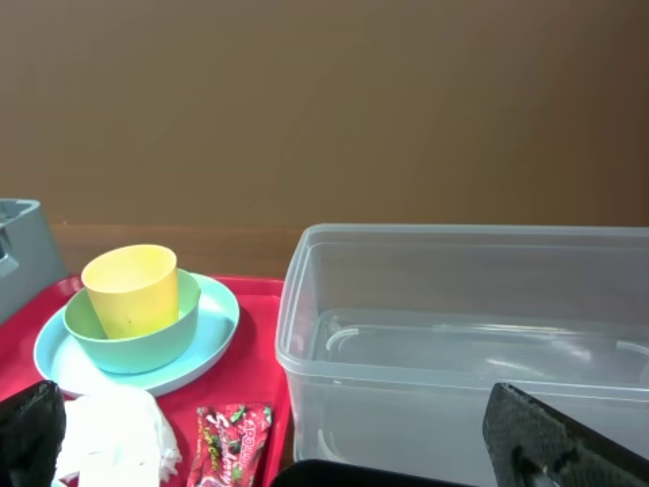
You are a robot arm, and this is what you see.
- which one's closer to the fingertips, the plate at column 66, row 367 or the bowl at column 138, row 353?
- the bowl
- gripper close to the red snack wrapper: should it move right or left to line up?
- left
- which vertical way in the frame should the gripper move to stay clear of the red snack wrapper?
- up
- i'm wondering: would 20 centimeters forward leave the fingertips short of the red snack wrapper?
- no
